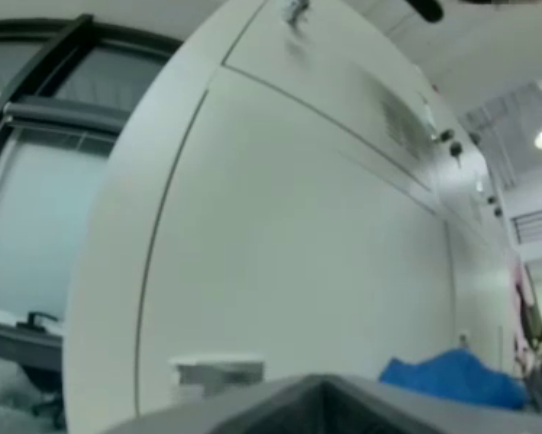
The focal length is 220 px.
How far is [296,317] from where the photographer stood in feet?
0.348

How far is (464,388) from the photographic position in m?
0.066

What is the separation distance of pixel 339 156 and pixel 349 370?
156mm

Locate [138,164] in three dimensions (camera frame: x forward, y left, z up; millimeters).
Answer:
(102, 63, 26)

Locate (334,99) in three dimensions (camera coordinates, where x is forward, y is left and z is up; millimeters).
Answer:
(196, -54, 112)

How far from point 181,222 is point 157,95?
0.257 ft

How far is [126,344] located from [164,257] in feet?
0.128

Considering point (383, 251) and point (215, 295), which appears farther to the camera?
point (383, 251)

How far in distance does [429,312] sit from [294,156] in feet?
0.613

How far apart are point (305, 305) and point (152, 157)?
0.108 m

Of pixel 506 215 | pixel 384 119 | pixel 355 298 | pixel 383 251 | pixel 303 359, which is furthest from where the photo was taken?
pixel 506 215

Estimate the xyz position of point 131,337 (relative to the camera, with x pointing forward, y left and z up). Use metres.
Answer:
(0.075, 0.058, -0.044)

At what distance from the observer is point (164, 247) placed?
0.309 ft

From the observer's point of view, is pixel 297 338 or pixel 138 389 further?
pixel 297 338

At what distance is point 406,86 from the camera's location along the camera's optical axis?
0.341m

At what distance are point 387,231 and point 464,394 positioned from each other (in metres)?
0.132

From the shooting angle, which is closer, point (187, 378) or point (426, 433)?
point (426, 433)

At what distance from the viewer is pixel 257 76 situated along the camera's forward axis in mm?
160

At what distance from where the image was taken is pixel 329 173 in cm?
15.5

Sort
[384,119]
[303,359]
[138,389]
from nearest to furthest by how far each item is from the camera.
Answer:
[138,389] → [303,359] → [384,119]

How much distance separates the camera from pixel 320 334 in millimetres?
108

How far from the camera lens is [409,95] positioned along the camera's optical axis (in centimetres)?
32.9

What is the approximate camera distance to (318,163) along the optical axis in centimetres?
15.4
